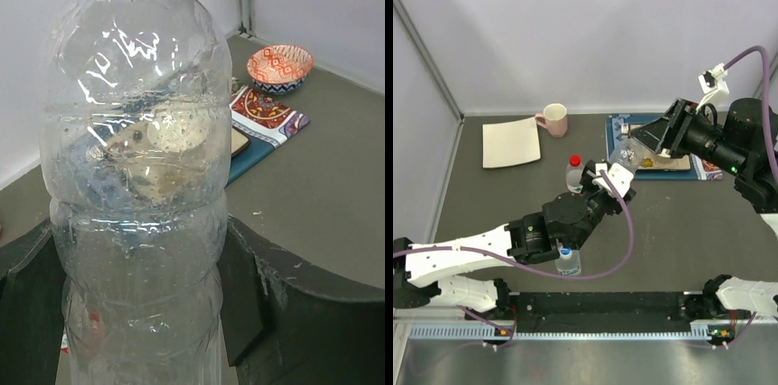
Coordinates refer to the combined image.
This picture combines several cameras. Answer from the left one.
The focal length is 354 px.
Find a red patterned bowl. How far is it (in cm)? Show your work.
Position in the image: (280, 68)
Edges: (247, 69), (312, 69)
Span in pixels = 312 - 247 = 65 px
Physical span: about 11.6 cm
Depth = focal length * physical span / span in pixels = 354 * 11.6 / 65 = 63.2 cm
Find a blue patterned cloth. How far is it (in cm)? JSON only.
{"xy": [265, 122], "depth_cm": 64.4}
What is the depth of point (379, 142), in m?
0.56
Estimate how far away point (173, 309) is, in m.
0.09
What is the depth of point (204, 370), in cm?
10.4
